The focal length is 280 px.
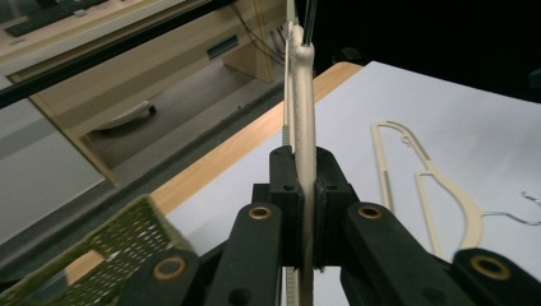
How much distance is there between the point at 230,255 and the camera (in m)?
0.057

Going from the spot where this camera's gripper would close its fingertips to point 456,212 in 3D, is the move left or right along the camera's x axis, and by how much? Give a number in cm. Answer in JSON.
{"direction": "right", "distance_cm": 25.4}

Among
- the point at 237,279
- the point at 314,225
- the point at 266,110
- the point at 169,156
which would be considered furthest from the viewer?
the point at 266,110

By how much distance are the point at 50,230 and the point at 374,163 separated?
154.9 cm

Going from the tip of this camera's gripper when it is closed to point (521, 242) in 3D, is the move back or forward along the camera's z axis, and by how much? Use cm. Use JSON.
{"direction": "forward", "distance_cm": 23.4}

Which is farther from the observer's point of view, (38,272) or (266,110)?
(266,110)

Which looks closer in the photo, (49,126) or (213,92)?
(49,126)

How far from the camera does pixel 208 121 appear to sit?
1709 millimetres

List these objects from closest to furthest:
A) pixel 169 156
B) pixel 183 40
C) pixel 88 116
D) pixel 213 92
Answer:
pixel 88 116 < pixel 183 40 < pixel 169 156 < pixel 213 92

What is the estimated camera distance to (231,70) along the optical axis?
2.124m

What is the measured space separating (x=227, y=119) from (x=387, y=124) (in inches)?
49.40

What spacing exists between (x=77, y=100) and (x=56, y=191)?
456mm

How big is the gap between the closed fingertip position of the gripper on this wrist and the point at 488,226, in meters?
0.391

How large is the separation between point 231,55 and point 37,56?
1.218 metres

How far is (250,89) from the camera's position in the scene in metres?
1.874

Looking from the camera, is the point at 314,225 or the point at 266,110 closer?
the point at 314,225

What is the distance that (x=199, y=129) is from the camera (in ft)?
5.481

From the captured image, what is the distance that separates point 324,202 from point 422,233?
0.371 m

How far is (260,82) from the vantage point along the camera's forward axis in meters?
1.921

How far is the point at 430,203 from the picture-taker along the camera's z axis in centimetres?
40.8

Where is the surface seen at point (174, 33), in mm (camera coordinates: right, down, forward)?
(-476, -588, 1355)

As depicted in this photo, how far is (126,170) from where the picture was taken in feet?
5.053

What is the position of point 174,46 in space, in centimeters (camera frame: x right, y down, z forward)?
(-48.6, -53.6, 138.4)

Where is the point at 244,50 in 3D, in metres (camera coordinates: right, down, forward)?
(-0.180, -0.696, 1.871)

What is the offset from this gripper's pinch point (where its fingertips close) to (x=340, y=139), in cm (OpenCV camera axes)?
(12.4, -3.4, 42.3)

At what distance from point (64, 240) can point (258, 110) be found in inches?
46.54

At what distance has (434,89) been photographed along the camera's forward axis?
586 millimetres
